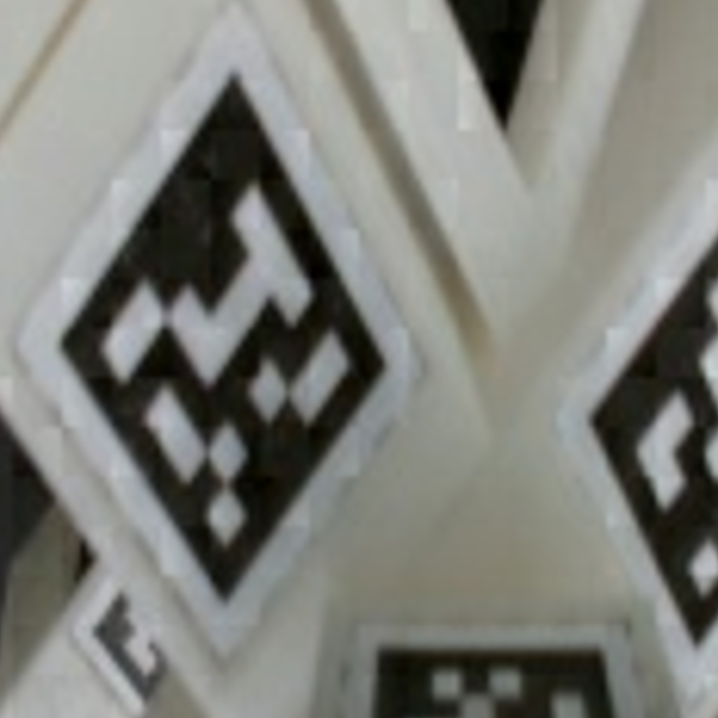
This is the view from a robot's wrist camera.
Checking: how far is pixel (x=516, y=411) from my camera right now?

3.6 inches

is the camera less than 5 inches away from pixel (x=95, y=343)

yes

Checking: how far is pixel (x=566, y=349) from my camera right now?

3.6 inches

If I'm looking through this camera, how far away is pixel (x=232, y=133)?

3.3 inches

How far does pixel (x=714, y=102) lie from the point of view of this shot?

3.5 inches

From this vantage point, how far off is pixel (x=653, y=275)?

3.5 inches

